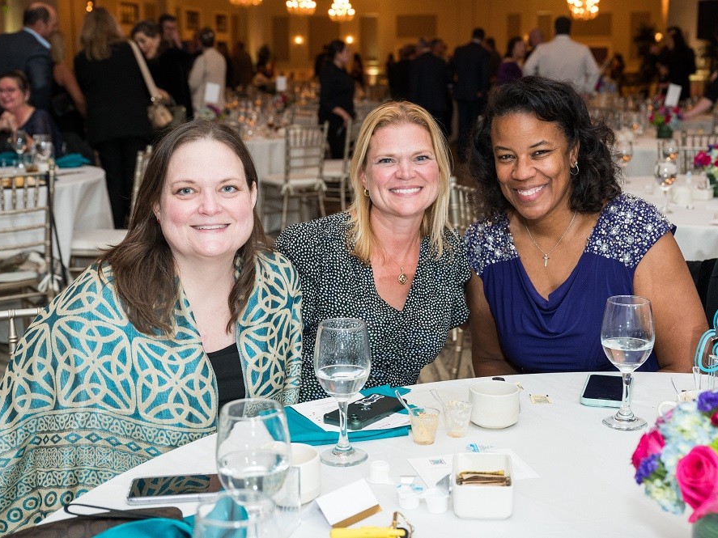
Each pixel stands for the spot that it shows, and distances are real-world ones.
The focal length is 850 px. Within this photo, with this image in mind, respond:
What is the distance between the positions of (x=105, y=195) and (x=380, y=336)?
11.3ft

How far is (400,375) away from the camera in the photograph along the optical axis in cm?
239

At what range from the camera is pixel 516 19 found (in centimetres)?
2151

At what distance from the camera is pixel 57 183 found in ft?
15.3

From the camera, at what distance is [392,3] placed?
22.4m

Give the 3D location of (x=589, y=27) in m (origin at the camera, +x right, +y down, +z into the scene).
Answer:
(5.89, -6.18, 21.66)

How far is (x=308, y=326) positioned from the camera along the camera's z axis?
2.36m

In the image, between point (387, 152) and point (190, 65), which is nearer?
point (387, 152)

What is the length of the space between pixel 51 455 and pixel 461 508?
906mm

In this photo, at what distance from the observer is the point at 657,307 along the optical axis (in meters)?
2.26

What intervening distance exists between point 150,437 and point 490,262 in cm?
113

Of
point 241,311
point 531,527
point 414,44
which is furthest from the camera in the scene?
point 414,44

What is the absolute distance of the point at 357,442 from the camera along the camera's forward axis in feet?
5.10

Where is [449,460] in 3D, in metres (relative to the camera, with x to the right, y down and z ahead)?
(0.16, 0.33, 1.46)

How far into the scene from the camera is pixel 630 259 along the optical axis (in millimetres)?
2296

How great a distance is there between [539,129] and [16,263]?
2.88 m

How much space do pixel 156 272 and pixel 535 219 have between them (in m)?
1.09

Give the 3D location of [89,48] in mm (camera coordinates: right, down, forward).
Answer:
(-1927, -1579, 6060)

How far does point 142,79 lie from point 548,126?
456 cm

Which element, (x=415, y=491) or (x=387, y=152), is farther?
(x=387, y=152)

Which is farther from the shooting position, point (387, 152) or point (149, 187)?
point (387, 152)

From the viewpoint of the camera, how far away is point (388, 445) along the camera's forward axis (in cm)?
154

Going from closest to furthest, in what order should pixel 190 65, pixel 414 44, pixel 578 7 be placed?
pixel 190 65 → pixel 578 7 → pixel 414 44
